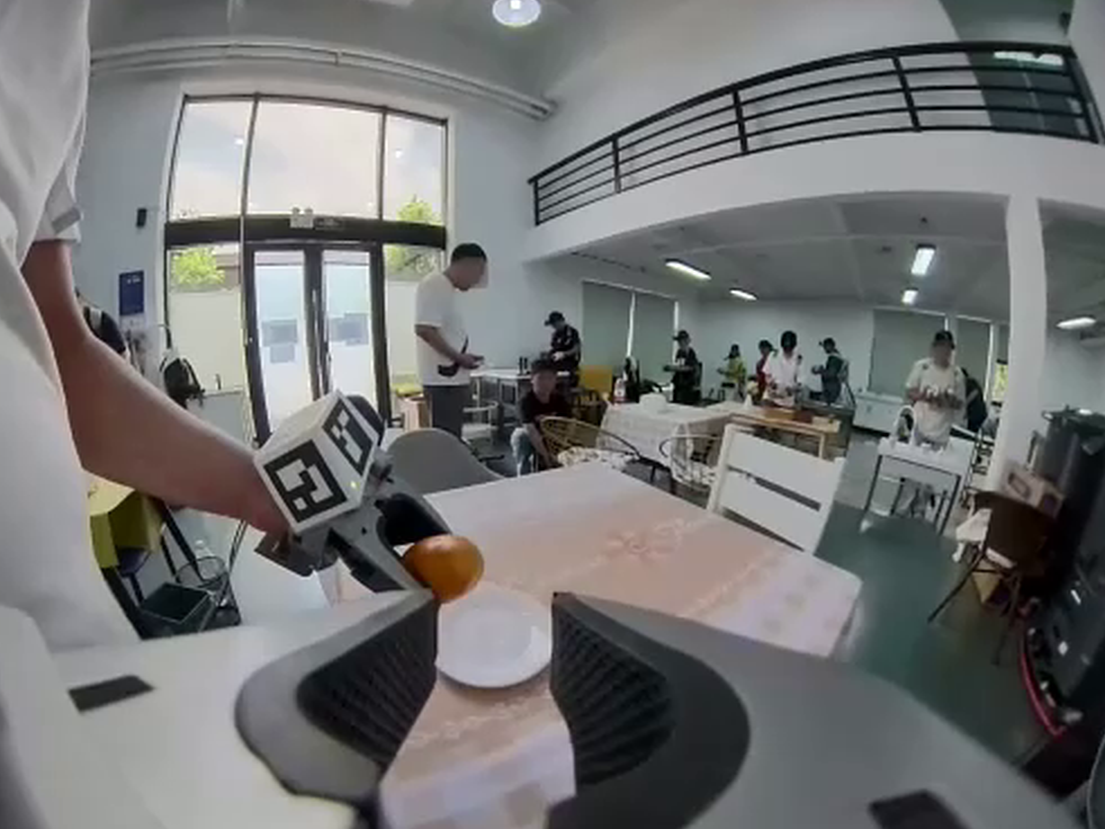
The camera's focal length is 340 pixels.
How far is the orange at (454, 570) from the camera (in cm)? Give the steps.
Real size ≈ 6.2 cm
Opposite edges: (423, 540), (473, 589)
Apparent size = √((473 - 423)² + (589 - 540)²) = 70 px
Distance = focal length × real size / apparent size = 340 × 6.2 / 70 = 30.1 cm
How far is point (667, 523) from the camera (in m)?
0.62
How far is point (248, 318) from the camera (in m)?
3.26
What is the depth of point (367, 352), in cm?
410.5
